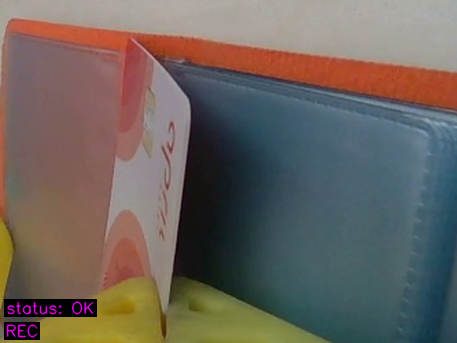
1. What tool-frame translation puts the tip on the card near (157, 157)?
left 0.1 cm, up 2.4 cm, forward 1.1 cm
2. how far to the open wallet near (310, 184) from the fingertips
about 3.4 cm
